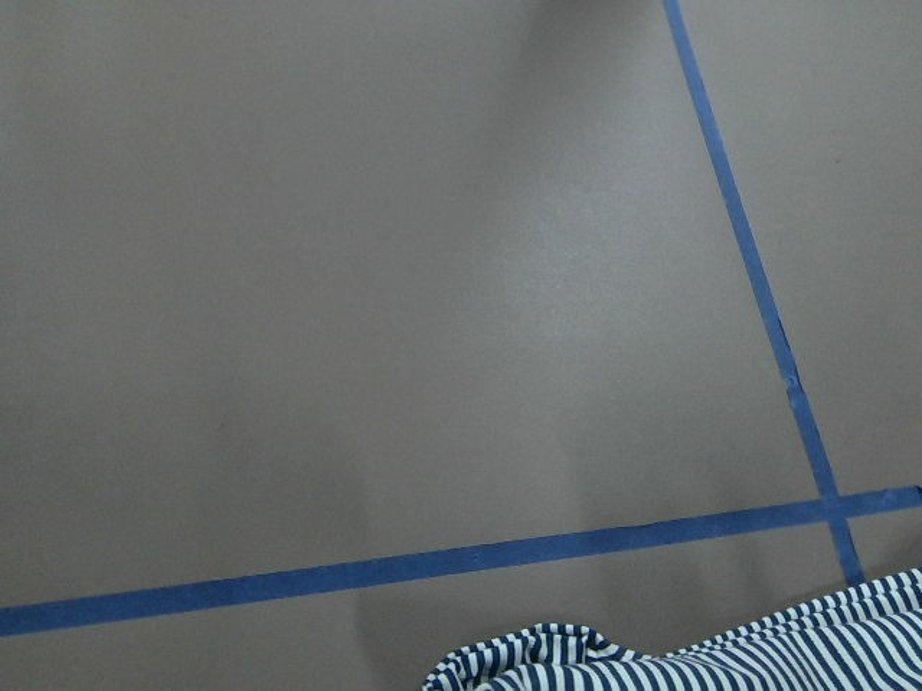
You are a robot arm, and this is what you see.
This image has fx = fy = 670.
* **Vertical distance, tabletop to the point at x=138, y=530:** 0.0 cm.
